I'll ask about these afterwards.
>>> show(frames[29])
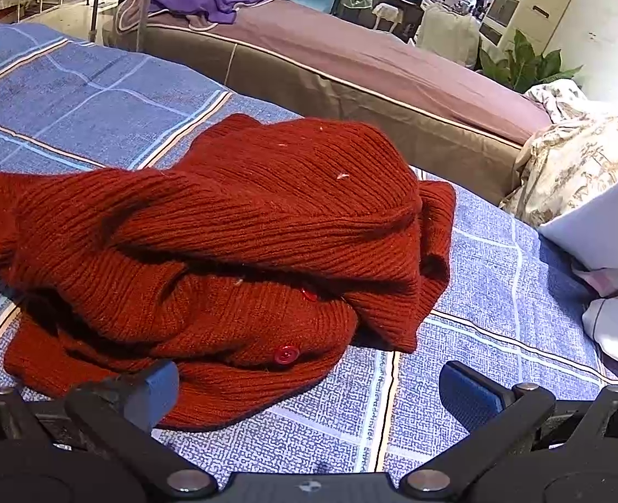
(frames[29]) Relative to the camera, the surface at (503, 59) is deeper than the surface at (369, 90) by 109.1 cm.
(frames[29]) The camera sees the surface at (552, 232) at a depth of 56.3 cm.
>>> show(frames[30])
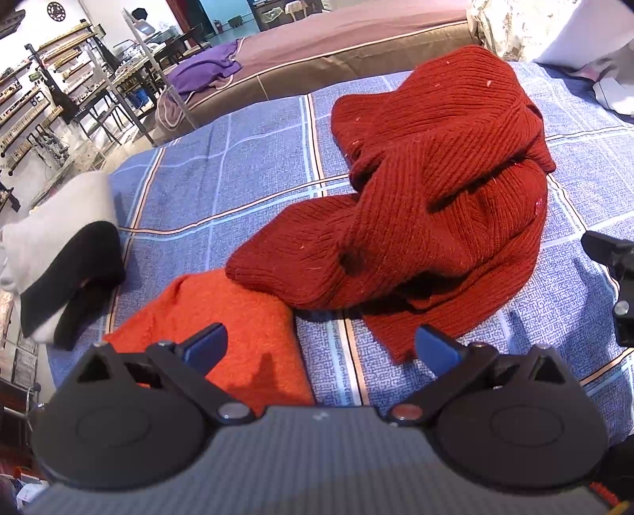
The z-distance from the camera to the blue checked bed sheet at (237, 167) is 46.3 cm.
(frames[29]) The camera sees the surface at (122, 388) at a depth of 9.3 cm.
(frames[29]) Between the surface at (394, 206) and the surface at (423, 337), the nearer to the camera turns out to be the surface at (394, 206).
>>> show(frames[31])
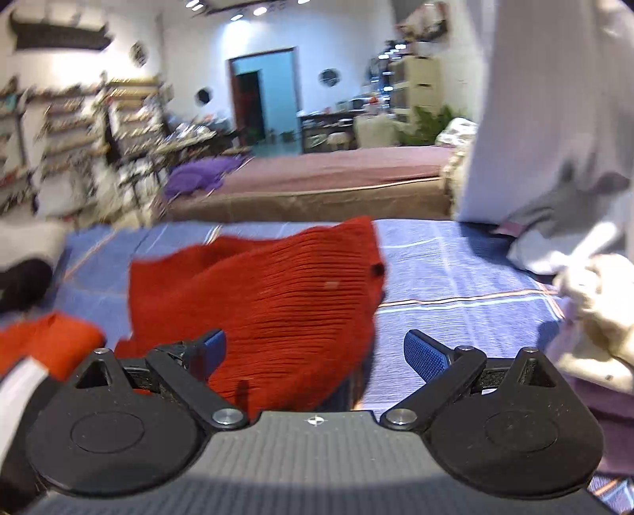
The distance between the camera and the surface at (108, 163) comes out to 285.1 cm.
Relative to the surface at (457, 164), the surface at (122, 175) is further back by 205.1 cm.
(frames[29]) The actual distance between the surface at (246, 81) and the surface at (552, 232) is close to 79.1 cm.
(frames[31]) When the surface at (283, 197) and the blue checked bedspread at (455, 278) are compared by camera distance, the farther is the surface at (283, 197).
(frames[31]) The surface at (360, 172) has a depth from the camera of 110.3 cm.
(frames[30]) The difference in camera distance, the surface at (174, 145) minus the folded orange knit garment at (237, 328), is 27.6 cm.
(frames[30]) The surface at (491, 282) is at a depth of 25.2 cm.
